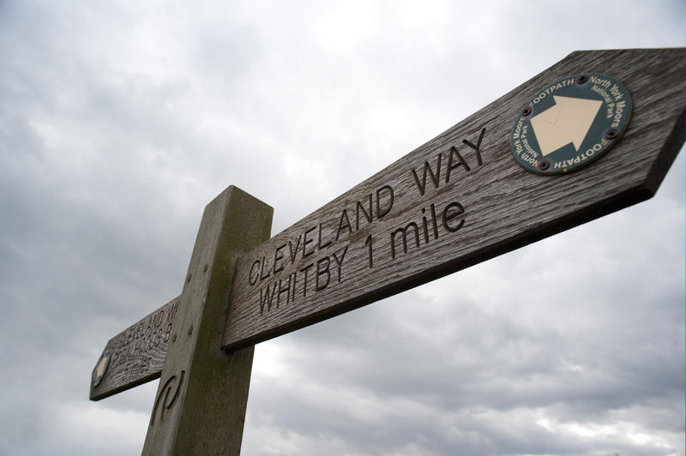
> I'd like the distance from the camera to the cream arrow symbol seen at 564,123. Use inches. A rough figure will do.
roughly 11in
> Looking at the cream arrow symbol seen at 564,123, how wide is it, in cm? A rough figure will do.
roughly 4cm
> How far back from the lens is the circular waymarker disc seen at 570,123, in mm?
roughly 279mm
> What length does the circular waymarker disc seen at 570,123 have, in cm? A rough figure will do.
roughly 7cm
